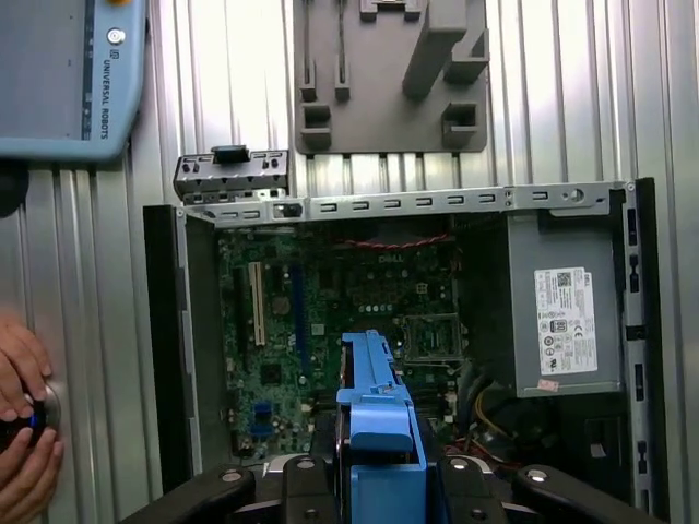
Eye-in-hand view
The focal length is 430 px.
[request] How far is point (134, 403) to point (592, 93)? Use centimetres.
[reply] 61.4
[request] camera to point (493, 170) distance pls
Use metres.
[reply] 0.477
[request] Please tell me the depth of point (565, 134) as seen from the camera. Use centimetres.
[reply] 47.7
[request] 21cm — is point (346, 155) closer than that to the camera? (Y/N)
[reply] N.
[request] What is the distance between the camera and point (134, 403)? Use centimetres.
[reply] 47.3
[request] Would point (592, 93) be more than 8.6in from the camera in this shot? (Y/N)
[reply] Y.
